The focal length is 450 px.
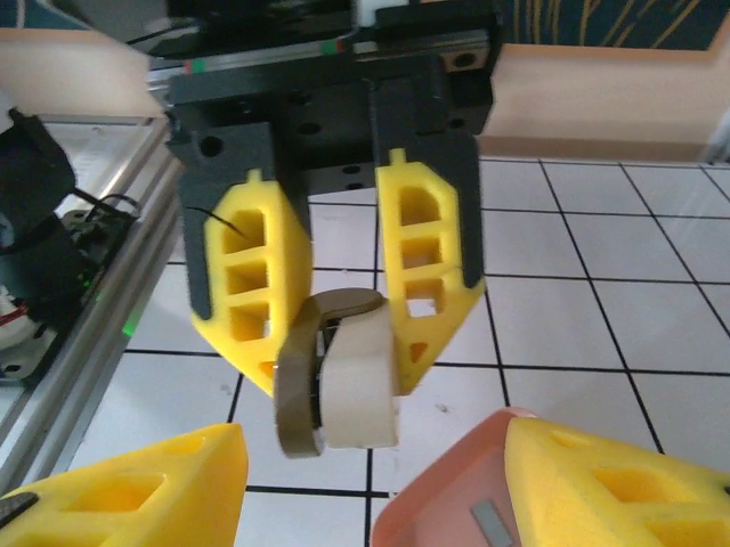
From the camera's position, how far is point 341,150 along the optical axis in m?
0.143

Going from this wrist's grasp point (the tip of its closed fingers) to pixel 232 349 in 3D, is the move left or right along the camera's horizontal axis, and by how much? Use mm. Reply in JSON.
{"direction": "left", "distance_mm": 37}

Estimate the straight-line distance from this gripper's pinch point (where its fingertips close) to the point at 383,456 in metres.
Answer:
0.228

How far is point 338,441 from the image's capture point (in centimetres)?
10.0

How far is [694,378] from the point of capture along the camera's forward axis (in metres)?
0.348

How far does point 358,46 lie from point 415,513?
262 mm

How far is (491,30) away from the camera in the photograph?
0.381 feet

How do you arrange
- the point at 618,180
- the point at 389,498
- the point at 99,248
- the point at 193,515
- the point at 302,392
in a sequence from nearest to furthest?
the point at 193,515 < the point at 302,392 < the point at 389,498 < the point at 99,248 < the point at 618,180

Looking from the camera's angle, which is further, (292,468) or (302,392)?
(292,468)

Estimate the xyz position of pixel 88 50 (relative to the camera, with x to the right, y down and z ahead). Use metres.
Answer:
(-0.347, -0.286, 0.560)

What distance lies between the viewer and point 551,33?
530 millimetres

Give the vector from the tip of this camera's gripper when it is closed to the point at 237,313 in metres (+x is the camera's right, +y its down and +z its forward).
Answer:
(-0.036, -0.025, 0.027)

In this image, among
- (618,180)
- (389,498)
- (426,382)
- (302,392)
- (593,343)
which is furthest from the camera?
(618,180)

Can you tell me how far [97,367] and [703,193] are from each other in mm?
650

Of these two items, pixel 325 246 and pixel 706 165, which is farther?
pixel 706 165

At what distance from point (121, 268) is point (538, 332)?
38.2cm

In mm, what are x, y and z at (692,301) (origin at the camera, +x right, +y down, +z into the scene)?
(297, 21, 404)

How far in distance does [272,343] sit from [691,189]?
1.930 ft

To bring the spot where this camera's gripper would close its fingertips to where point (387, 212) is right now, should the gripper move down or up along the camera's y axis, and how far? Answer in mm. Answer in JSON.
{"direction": "up", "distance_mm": 51}

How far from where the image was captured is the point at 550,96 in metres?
0.583

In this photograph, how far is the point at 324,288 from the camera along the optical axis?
1.339ft

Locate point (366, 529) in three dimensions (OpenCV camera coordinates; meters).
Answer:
(0.001, 0.153, 0.272)

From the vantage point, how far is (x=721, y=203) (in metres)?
0.506

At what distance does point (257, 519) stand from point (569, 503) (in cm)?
25.9

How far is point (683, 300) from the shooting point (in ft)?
1.328

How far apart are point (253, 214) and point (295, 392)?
0.049m

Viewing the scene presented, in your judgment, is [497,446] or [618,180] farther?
[618,180]
